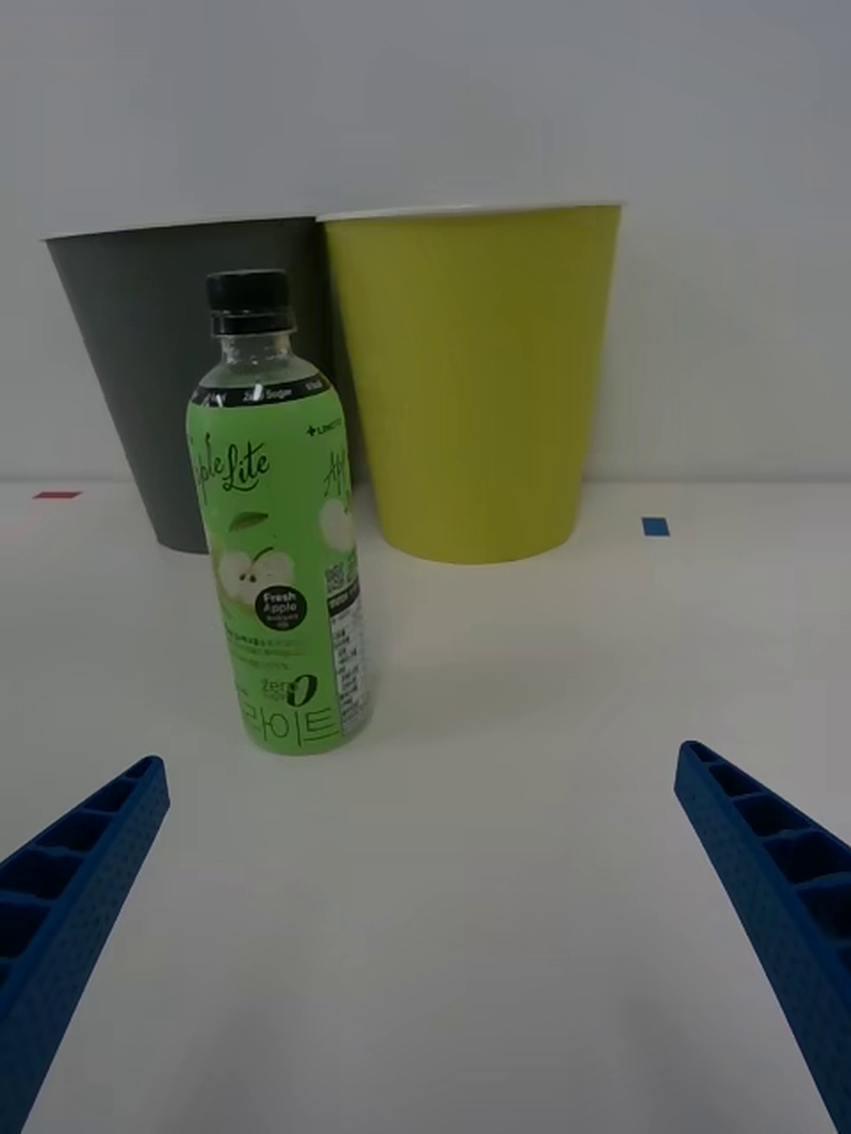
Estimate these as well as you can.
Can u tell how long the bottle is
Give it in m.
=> 0.204 m
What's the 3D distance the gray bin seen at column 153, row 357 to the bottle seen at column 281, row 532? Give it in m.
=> 0.256 m
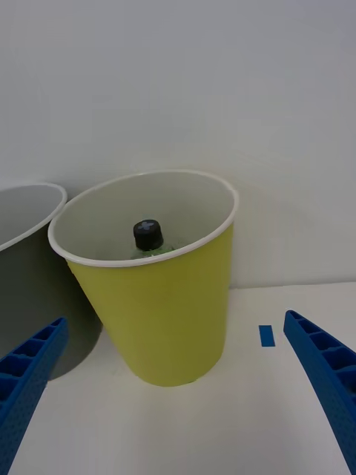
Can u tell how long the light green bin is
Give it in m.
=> 0.273 m
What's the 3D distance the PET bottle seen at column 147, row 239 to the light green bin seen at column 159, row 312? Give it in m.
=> 0.074 m
